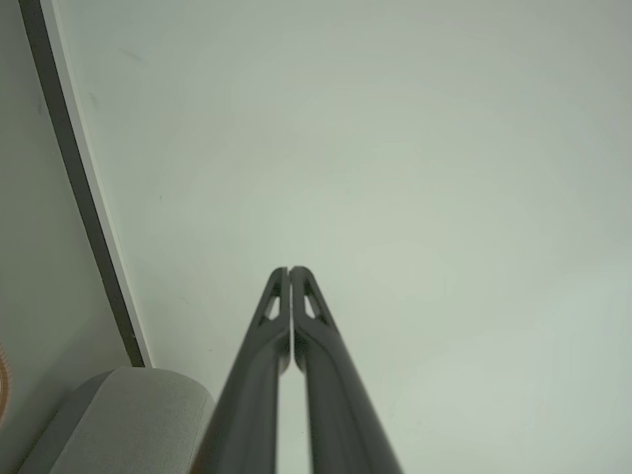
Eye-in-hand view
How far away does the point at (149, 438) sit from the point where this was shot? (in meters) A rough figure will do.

About 0.54 m from the camera.

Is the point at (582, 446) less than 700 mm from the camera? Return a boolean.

false

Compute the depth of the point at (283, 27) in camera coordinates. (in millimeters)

577 mm.

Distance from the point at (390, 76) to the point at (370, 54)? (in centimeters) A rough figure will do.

Just about 6 cm.

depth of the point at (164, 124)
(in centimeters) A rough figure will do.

About 63 cm from the camera.

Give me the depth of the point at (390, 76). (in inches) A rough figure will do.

Estimated at 25 in.

